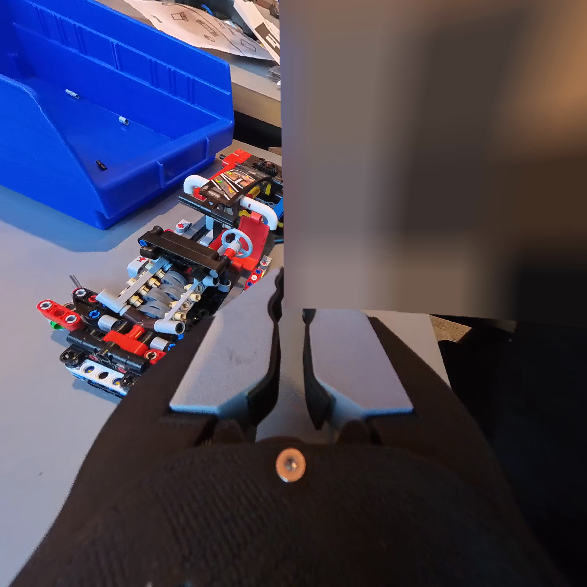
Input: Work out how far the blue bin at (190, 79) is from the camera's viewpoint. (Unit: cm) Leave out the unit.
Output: 27.7
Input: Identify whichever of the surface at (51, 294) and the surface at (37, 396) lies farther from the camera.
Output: surface at (51, 294)
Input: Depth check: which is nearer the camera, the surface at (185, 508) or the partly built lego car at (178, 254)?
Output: surface at (185, 508)
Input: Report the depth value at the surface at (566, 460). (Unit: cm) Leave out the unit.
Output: 12.9
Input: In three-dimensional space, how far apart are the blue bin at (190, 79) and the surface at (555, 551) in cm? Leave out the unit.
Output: 49.9
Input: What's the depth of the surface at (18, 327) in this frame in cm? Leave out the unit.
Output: 14.9
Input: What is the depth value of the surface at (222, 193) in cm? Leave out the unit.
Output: 17.2
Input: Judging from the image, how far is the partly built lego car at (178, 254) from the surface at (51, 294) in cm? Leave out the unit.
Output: 9.8
